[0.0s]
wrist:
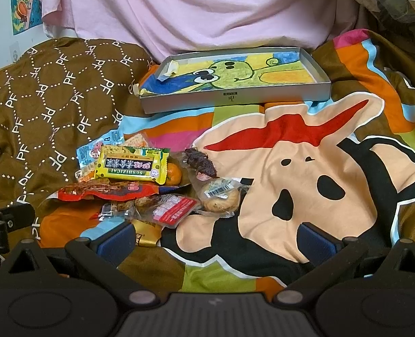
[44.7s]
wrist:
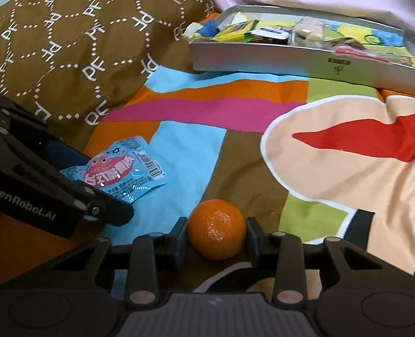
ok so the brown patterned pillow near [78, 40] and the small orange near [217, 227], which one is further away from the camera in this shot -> The brown patterned pillow
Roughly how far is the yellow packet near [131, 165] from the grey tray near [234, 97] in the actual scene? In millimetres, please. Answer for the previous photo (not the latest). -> 206mm
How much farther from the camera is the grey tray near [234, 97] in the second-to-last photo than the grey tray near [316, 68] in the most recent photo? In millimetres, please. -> 187mm
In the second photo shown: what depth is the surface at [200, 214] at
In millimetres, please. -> 129mm
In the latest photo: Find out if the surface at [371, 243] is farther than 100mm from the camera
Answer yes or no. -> Yes
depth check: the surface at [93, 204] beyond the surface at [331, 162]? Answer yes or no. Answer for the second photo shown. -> No
